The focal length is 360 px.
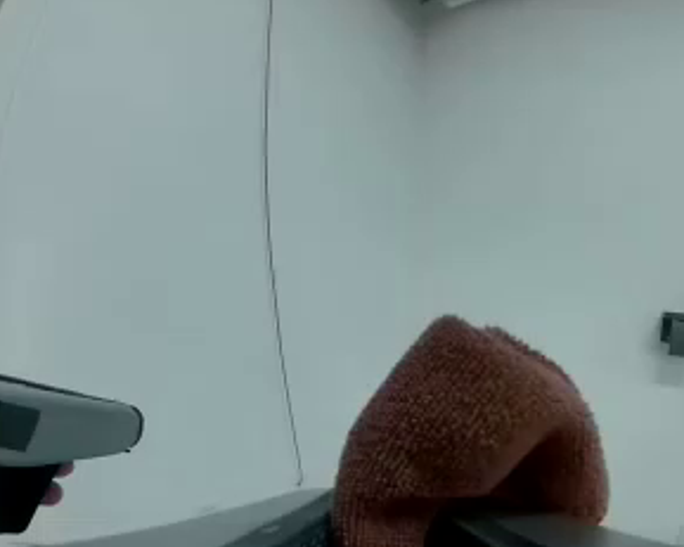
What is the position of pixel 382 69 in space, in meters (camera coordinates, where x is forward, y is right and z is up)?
(1.482, 0.158, 0.902)

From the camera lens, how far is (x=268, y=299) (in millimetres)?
1093

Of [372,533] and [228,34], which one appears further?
[228,34]

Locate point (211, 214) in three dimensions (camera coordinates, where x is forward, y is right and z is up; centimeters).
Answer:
(96.7, -35.5, 16.3)

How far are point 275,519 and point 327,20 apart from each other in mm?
1563

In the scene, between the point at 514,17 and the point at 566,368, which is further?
the point at 514,17

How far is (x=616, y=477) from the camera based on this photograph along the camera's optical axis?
2.935 feet

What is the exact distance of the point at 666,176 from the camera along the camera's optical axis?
911 mm

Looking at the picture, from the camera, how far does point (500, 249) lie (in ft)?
4.366

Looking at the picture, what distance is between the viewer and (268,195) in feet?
3.595

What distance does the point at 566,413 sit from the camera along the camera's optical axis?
6.6 centimetres

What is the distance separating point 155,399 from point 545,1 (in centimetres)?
210.6

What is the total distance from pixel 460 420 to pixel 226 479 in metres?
1.122

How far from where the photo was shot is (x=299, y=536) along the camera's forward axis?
0.070m

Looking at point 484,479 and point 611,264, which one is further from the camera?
point 611,264

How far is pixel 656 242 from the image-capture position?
36.30 inches

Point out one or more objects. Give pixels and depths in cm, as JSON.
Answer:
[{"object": "red cloth", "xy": [455, 443], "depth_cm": 6.6}]

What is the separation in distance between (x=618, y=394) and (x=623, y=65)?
1237mm
